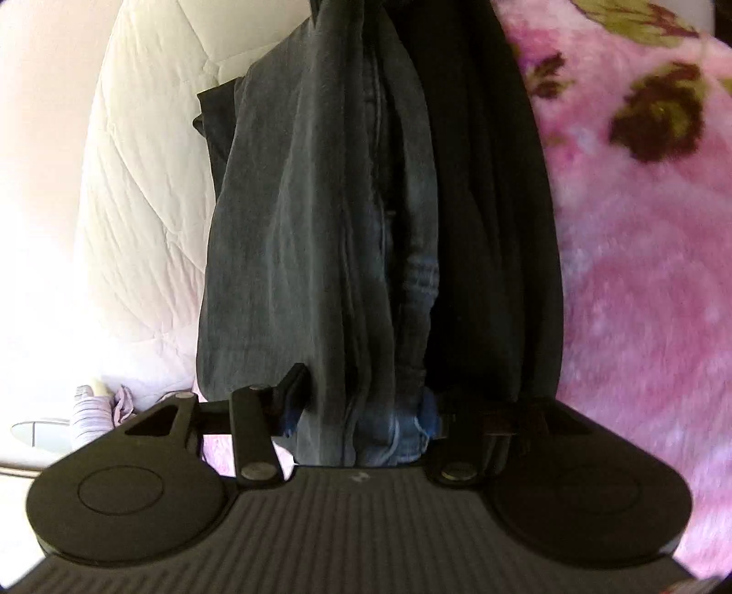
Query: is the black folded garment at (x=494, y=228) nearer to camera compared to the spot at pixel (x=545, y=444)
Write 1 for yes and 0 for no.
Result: 0
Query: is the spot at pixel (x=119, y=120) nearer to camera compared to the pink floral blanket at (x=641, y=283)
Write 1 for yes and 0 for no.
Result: 0
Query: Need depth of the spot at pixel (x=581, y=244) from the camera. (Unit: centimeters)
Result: 11.4
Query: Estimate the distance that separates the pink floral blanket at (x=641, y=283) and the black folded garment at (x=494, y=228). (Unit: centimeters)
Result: 6.3
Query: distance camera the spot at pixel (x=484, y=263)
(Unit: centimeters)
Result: 11.0
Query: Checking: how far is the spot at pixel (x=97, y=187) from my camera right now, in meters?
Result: 0.312
